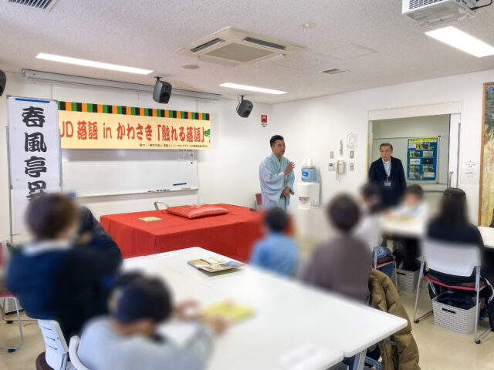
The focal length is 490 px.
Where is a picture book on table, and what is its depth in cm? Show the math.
Location: (214, 264)
Edge pixels: (187, 262), (242, 265)
Span in pixels = sqrt((242 - 187)^2 + (265 - 262)^2) = 55 px
Real span ≈ 35.0 cm
Distance from the camera = focal length * real span / span in pixels = 490 * 35.0 / 55 = 311.8 cm
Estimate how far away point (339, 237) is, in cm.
156.3
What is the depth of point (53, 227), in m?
1.547
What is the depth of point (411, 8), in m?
3.680
